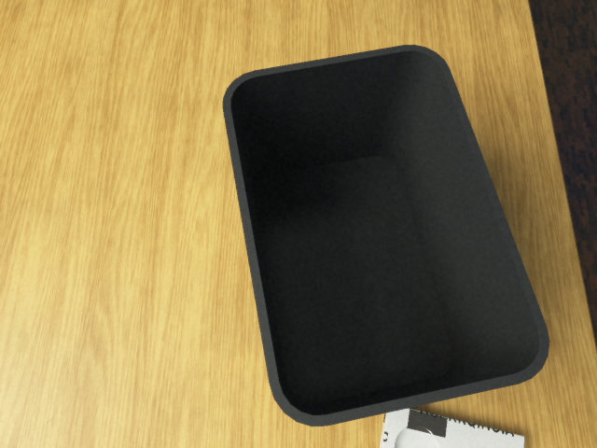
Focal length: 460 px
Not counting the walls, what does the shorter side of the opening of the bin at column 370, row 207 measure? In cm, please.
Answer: 10.4 centimeters.
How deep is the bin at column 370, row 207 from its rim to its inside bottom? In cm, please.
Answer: 11.0 centimeters.
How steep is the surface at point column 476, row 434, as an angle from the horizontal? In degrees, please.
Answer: 0°.
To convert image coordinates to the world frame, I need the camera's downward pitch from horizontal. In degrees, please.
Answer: 71°.
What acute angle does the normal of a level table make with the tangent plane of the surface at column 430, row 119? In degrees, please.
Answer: 0°.
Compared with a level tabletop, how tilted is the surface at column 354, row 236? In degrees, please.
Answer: 0°.
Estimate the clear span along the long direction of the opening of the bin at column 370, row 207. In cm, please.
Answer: 15.5 centimeters.
